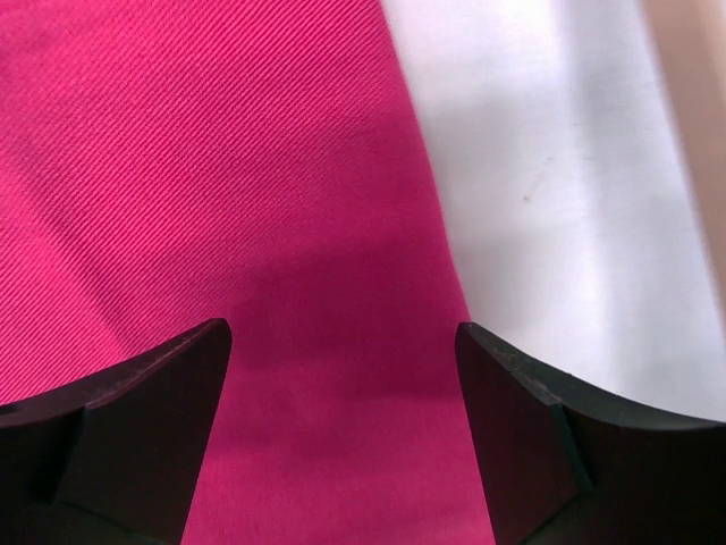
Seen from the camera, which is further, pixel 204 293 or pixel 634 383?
pixel 634 383

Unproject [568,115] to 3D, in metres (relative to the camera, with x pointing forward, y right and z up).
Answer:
(0.168, 0.080, 0.063)

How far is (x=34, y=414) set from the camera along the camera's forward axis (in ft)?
0.23

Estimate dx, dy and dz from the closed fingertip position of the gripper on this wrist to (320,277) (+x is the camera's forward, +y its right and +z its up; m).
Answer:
(0.008, -0.008, 0.018)

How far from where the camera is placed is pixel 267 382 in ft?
0.54

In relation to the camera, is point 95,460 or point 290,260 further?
point 290,260

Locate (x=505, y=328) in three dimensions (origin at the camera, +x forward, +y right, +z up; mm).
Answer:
(186, 61, -21)

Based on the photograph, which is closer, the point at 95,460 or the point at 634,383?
the point at 95,460

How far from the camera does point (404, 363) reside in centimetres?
16.6

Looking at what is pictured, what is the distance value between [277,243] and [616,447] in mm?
118

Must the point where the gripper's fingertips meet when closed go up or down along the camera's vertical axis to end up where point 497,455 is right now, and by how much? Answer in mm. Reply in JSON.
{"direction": "down", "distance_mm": 26}

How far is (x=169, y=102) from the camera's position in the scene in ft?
0.45

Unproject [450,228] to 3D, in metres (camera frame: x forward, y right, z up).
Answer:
(0.173, 0.036, 0.020)

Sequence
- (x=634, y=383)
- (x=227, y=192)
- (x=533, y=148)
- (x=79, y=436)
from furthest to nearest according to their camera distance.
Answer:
(x=634, y=383)
(x=533, y=148)
(x=227, y=192)
(x=79, y=436)

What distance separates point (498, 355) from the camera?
0.356 ft

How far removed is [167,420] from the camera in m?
0.10

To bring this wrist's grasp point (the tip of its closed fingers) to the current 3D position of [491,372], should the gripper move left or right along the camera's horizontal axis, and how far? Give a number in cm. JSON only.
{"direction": "right", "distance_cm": 3.8}

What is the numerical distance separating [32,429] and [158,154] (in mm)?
101

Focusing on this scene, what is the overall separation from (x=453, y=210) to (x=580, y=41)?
0.08 m

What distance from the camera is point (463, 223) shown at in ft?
0.57

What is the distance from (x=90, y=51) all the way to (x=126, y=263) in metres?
0.07

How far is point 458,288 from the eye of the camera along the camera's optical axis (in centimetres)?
16.6

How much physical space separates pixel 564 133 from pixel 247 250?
0.416 ft

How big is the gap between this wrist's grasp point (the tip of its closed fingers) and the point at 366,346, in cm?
1.8

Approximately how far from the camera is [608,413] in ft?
0.24

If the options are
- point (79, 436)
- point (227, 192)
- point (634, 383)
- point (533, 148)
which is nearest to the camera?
point (79, 436)

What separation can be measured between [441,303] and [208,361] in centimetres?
8.4
